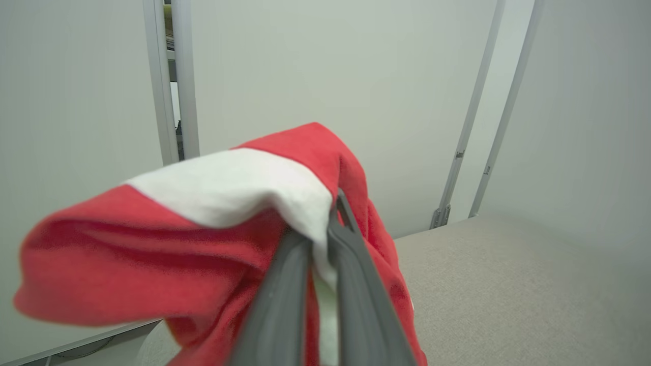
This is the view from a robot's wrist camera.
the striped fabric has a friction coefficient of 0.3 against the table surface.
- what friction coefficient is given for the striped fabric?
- the striped fabric's friction coefficient is given as 0.3.
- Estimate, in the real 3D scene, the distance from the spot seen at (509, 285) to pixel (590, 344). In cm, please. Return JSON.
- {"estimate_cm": 14.9}
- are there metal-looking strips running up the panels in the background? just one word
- yes
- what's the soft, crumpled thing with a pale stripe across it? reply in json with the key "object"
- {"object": "cloth"}
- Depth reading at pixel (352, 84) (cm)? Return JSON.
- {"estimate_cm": 70.9}
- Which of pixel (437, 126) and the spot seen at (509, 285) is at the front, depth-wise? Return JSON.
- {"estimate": "spot seen at (509, 285)"}
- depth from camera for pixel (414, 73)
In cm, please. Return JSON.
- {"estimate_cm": 79.9}
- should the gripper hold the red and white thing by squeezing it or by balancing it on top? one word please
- squeezing
